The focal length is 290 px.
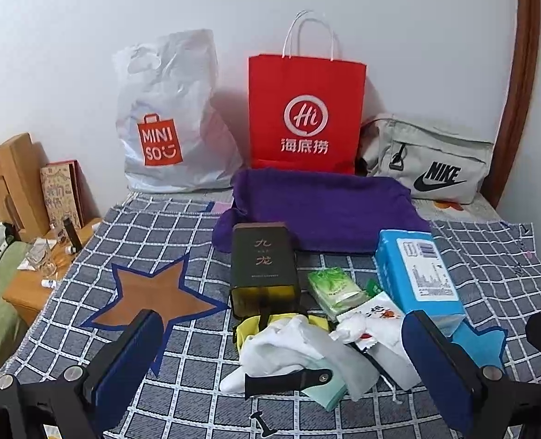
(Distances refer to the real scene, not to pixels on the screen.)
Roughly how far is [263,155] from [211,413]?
0.493 m

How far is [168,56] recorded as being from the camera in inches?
15.76

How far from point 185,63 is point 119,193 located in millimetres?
513

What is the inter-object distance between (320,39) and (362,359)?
2.049 ft

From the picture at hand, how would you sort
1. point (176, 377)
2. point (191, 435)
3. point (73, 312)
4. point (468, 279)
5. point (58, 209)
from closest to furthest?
point (191, 435) < point (176, 377) < point (73, 312) < point (468, 279) < point (58, 209)

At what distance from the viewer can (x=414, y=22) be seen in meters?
0.495

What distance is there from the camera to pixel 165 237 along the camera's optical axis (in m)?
0.465

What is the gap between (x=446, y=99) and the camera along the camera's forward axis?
59.5cm

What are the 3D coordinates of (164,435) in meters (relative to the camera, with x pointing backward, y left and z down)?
(-0.205, 0.108, 0.209)

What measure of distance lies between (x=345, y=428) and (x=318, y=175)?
475mm

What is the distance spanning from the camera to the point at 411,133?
21.32 inches

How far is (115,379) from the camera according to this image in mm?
66

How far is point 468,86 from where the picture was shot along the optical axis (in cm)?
56.5

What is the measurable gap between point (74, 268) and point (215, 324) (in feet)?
0.847

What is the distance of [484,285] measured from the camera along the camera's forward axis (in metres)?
0.357

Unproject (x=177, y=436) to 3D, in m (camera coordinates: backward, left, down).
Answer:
(-0.207, 0.094, 0.209)

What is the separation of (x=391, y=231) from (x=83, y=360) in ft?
1.490

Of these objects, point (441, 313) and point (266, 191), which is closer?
point (441, 313)

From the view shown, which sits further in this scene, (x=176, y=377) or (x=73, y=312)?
(x=73, y=312)

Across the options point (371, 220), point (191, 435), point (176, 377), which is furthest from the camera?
point (371, 220)

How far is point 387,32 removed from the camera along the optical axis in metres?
0.520

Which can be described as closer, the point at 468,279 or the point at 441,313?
the point at 441,313

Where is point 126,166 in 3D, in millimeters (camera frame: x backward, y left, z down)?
(-556, 313, -117)
